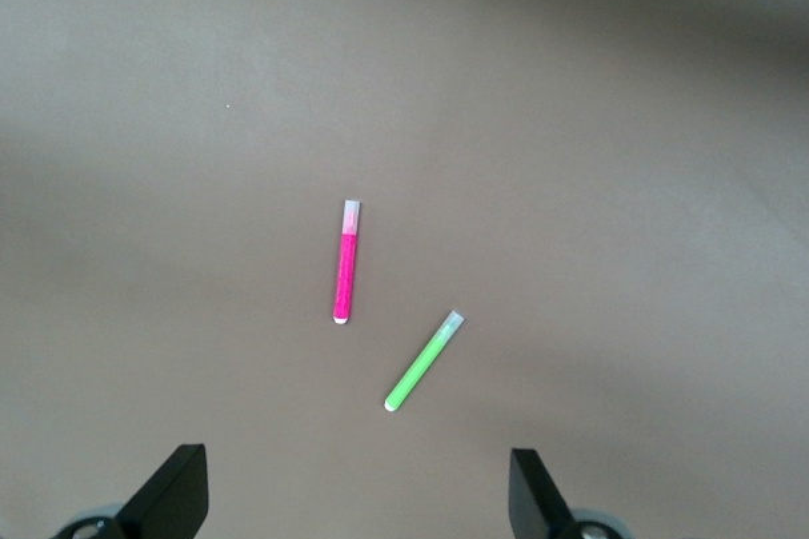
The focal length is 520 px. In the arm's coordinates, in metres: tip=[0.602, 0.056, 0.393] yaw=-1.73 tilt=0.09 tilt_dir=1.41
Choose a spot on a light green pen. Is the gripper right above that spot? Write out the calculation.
Light green pen: at (452, 323)
Going straight down, the gripper lands at: (416, 285)
Gap right in the image ≈ 0.038 m
Gap up in the image ≈ -0.040 m
Image right, in the arm's axes = (cos(yaw), sin(yaw)) = (cos(-1.73), sin(-1.73)) = (-0.159, -0.987)
Image up, in the arm's axes = (-sin(yaw), cos(yaw)) = (0.987, -0.159)
Move = gap right × image right + gap up × image up = 0.038 × (-0.159, -0.987) + (-0.040) × (0.987, -0.159) = (-0.046, -0.031) m
New position = tip + move = (0.602, 0.056) + (-0.046, -0.031) = (0.556, 0.025) m
Distance to move = √((-0.046)² + (-0.031)²) = 0.055 m
Lined up (within 0.02 m)? 0.055 ≥ 0.02, so no
